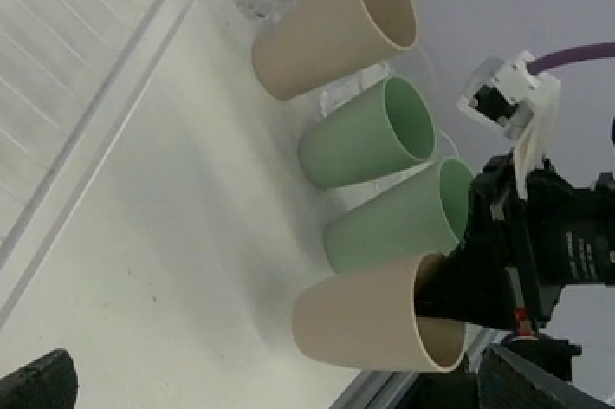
Reading the picture as a north-up map, is the mint green cup at pixel x=378, y=134 further south than the beige cup at pixel x=359, y=21?
yes
Taking image rows numbered from the bottom, is the row of the beige cup at pixel x=359, y=21 minus the row of the mint green cup at pixel x=378, y=134 negative or positive?
positive
